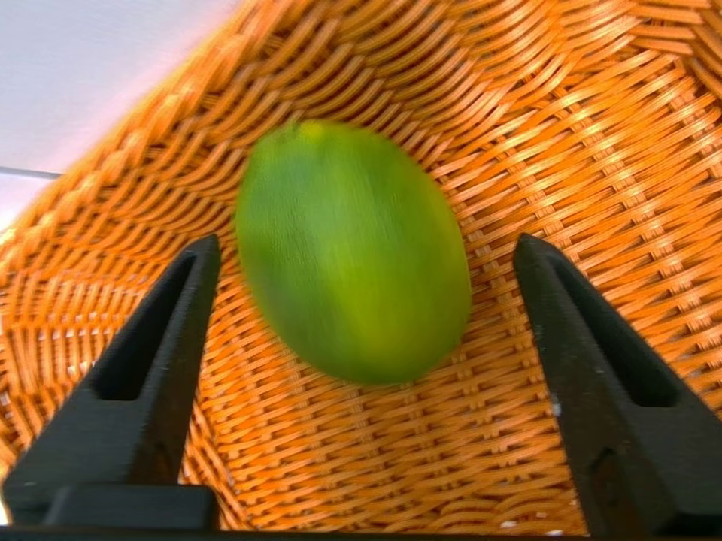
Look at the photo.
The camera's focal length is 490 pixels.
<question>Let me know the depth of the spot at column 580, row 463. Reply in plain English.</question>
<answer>The camera is separated from the spot at column 580, row 463 by 3.5 in.</answer>
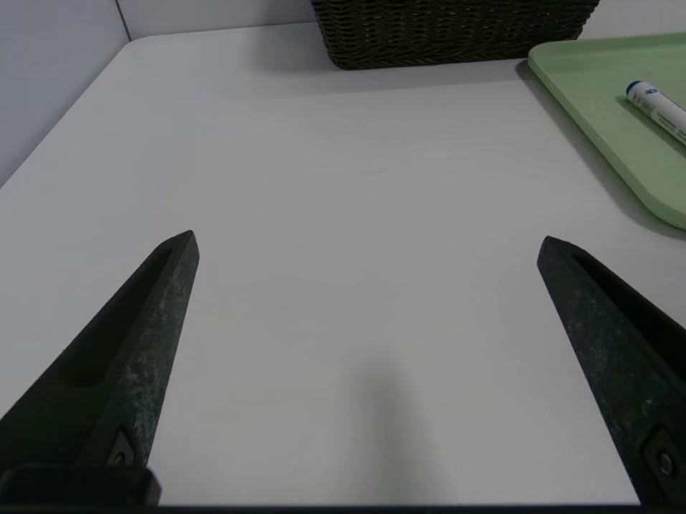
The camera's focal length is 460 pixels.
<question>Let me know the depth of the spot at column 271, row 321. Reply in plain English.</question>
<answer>The camera is separated from the spot at column 271, row 321 by 8.8 in.</answer>
